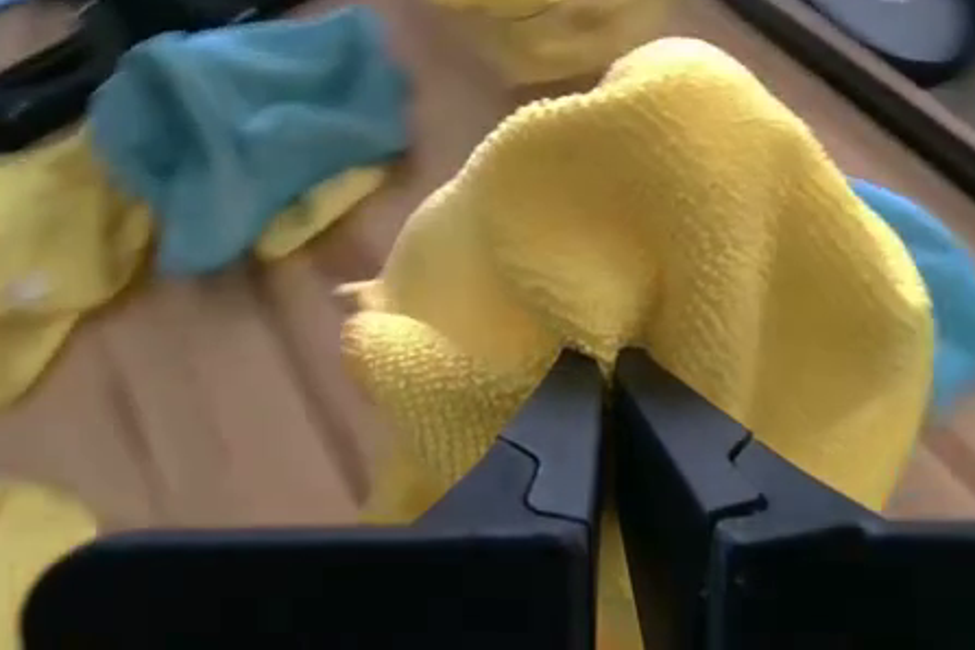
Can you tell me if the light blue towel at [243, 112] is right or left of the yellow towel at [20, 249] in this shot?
Right.
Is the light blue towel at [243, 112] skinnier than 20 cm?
Yes.
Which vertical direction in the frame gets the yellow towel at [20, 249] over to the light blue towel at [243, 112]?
Up.
